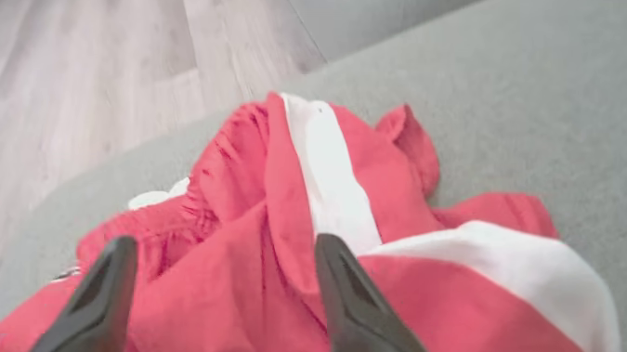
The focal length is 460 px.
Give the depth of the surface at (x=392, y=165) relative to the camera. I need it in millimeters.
I'd estimate 227 mm.
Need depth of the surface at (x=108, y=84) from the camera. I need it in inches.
49 in or so.
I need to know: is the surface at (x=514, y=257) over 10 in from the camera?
no
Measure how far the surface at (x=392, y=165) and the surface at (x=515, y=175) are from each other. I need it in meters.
Straight line: 0.07 m.
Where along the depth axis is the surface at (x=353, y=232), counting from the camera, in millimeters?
Somewhere near 195 mm.
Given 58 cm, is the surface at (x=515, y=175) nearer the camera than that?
yes
